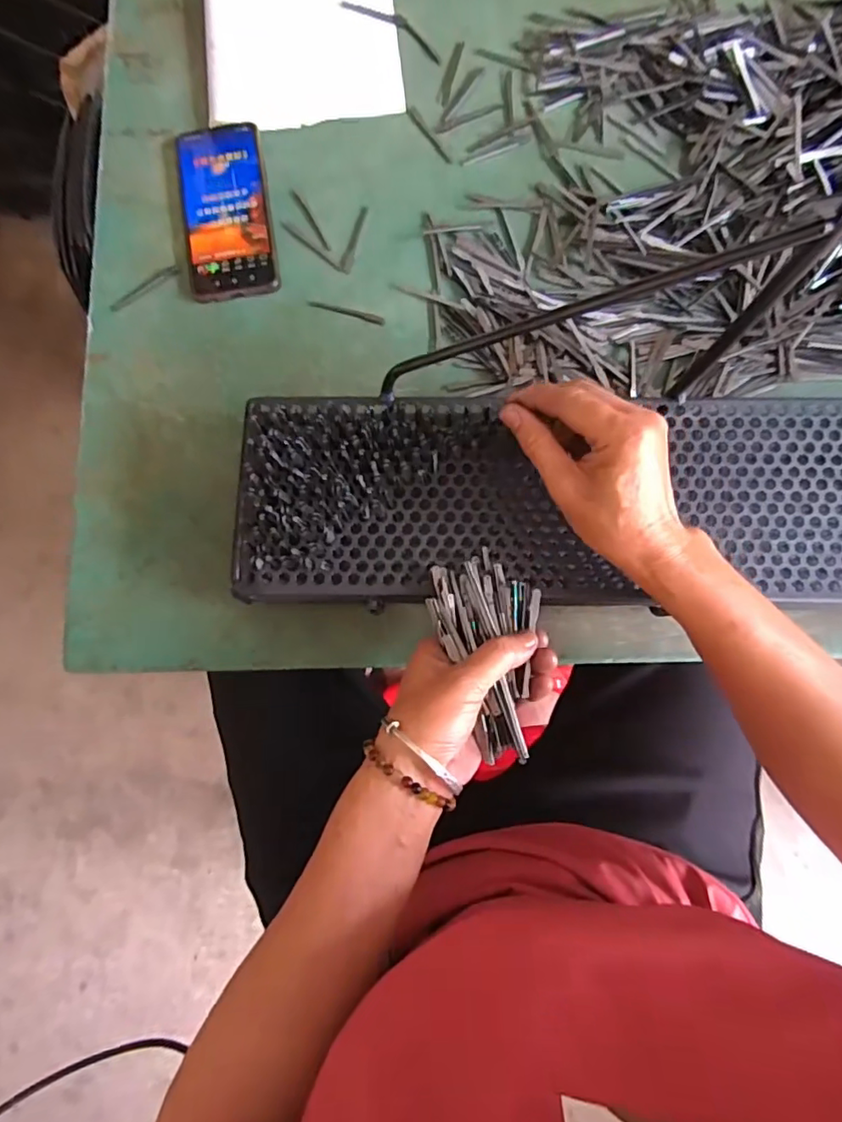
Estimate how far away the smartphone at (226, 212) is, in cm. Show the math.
Opposite edges: (214, 127), (236, 298)
True span parallel to the image plane ≈ 15.0 cm
Span in the image = √((236 − 214)² + (298 − 127)²) = 172 px
Focal length ≈ 560 px
Distance = focal length × true span ÷ span in the image = 560 × 15.0 ÷ 172 = 48.8 cm
